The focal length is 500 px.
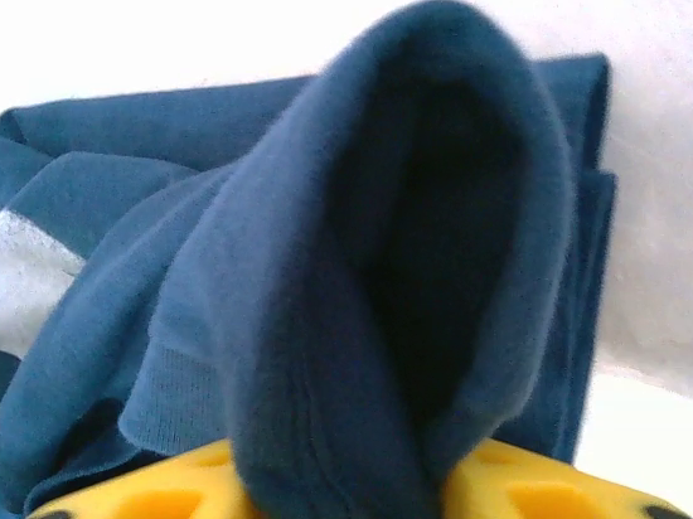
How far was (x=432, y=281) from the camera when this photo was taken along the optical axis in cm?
8.7

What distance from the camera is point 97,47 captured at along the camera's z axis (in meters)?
0.198

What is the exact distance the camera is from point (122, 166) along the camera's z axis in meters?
0.162

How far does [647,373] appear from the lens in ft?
0.346

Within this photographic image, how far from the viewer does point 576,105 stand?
10.1 cm

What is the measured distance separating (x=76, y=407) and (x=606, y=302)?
0.157 meters

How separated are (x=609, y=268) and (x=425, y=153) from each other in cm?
5.4

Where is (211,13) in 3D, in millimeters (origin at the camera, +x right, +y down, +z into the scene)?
(-44, -80, 161)

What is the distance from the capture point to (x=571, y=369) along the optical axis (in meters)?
0.106

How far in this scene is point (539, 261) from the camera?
73 millimetres

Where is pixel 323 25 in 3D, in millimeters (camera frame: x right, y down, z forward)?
(-6, -65, 138)

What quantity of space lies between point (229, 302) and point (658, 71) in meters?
0.093

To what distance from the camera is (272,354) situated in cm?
6.3

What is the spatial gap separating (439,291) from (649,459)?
6.7 cm

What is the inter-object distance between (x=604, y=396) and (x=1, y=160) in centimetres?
22.8

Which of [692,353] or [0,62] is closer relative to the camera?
[692,353]

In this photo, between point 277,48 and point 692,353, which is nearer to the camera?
point 692,353

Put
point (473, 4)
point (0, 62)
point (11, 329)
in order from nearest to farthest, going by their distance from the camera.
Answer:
1. point (473, 4)
2. point (11, 329)
3. point (0, 62)

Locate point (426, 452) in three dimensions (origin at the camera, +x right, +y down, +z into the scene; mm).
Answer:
(13, 30, 77)

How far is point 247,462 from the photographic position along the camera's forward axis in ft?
0.211

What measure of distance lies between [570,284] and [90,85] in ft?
0.656

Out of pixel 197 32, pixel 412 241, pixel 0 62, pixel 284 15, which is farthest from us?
pixel 0 62

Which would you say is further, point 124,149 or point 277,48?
point 124,149
